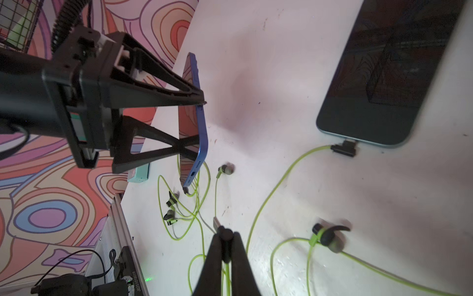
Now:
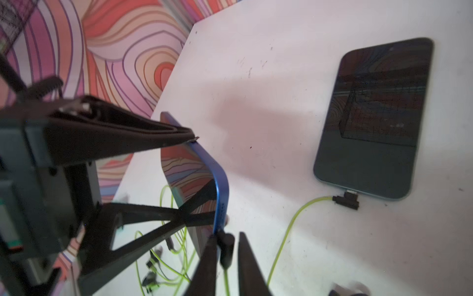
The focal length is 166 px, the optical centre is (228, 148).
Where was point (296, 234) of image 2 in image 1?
[293, 179]
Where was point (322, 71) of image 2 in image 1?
[342, 15]
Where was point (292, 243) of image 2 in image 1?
[288, 187]
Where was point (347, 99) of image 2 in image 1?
[363, 45]
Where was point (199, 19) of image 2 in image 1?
out of view
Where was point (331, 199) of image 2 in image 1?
[329, 148]
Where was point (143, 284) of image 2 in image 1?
[164, 218]
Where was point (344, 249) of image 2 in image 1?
[334, 191]
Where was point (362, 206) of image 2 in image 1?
[358, 154]
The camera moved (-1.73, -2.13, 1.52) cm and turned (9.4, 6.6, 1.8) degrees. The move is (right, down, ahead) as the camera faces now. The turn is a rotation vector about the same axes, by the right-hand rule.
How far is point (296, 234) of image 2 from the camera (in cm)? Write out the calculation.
Match in image 1: (293, 179)
Lens distortion: small, but non-square pixels can throw off triangulation
Depth by eye ≈ 17.1 cm
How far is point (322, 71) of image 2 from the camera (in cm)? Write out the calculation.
Match in image 1: (342, 15)
Lens distortion: small, but non-square pixels can throw off triangulation
Depth by eye ≈ 21.7 cm
